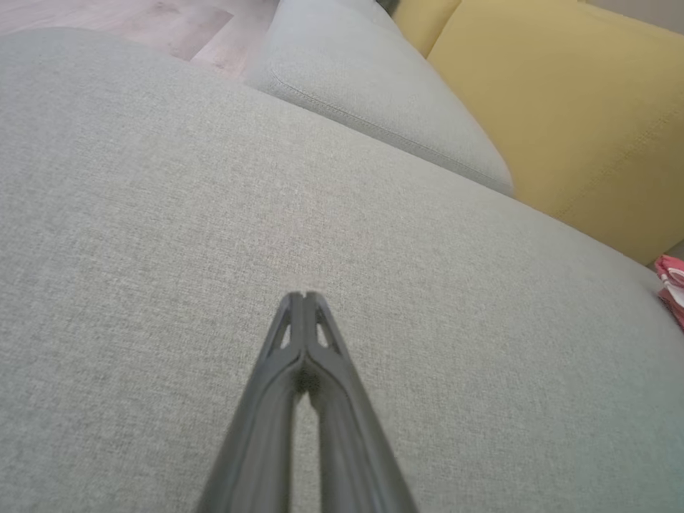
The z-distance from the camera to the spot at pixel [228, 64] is 57in.
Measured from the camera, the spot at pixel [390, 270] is 10in away.
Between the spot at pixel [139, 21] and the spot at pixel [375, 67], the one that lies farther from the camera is the spot at pixel [139, 21].
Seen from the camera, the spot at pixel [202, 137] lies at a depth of 10in.
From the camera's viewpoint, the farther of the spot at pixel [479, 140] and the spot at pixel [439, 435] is the spot at pixel [479, 140].
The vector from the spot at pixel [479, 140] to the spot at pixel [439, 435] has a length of 28in.
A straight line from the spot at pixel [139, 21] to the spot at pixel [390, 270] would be 67in long.
